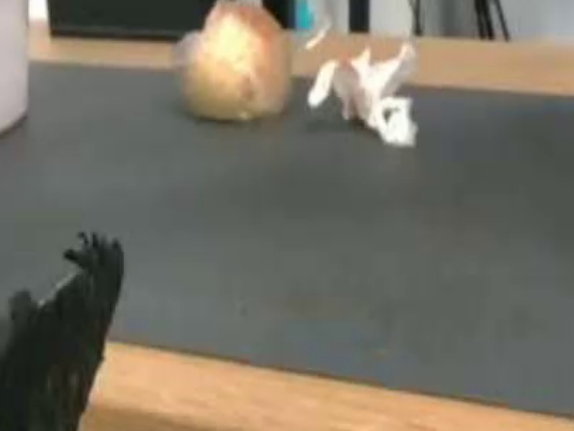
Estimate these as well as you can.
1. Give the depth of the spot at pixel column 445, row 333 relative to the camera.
27.9cm
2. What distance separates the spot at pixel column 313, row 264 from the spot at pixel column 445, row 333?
8.0cm
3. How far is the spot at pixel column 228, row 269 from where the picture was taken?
33.5cm
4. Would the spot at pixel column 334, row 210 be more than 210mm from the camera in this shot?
yes
